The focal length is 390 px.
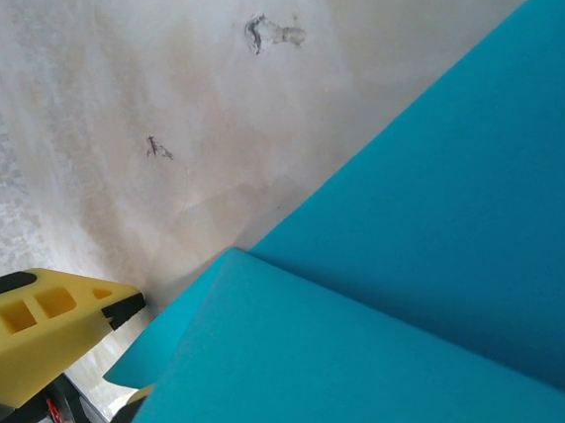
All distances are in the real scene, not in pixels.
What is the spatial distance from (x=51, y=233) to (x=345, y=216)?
0.211 meters

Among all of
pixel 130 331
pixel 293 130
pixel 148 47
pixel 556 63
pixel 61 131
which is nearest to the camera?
pixel 556 63

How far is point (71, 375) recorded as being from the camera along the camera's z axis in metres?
0.332

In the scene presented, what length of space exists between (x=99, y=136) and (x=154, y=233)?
0.040m

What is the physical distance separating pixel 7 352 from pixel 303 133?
0.363ft

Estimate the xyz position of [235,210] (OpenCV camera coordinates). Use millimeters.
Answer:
(-11, 0, 94)

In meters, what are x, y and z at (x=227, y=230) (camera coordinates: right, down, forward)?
(-0.014, 0.005, 0.099)

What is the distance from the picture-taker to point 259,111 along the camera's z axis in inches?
3.06

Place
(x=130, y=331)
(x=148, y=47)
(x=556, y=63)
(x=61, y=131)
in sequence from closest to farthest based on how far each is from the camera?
(x=556, y=63) → (x=148, y=47) → (x=61, y=131) → (x=130, y=331)

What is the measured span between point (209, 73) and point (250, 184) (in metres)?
0.026

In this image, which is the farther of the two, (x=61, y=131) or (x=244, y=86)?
(x=61, y=131)

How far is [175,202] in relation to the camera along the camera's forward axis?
113 millimetres

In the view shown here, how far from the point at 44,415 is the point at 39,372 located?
0.333 m

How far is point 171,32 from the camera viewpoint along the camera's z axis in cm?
8.9

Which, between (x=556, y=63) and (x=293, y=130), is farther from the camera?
(x=293, y=130)

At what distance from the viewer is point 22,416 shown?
1.230 ft

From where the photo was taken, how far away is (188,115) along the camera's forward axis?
9.5 centimetres

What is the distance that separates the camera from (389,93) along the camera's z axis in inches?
2.28

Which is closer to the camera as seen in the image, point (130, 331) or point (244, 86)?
point (244, 86)

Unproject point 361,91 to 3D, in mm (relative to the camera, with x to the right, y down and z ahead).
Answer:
(12, -19, 61)

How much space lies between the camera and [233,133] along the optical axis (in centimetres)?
8.6

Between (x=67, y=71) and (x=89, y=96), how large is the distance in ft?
0.054

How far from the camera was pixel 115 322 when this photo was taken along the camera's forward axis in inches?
5.88
